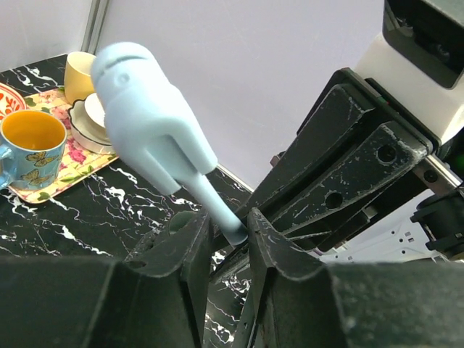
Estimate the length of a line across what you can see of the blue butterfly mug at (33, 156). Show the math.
Real size ≈ 13.3 cm
Opposite edges: (33, 110), (33, 189)
Size in pixels = 189 - 110 = 79 px
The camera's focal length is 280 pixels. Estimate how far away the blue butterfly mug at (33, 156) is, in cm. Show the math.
Distance from the camera = focal length × real size / size in pixels = 280 × 13.3 / 79 = 47.1 cm
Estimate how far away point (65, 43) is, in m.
0.712
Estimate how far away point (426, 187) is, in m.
0.140
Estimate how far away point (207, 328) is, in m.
0.517
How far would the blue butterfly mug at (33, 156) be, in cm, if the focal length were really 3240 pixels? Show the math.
Distance from the camera = focal length × real size / size in pixels = 3240 × 13.3 / 79 = 545.5 cm
